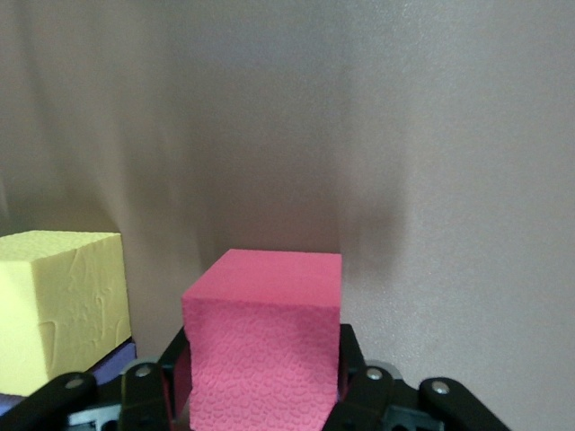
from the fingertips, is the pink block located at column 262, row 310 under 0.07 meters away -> yes
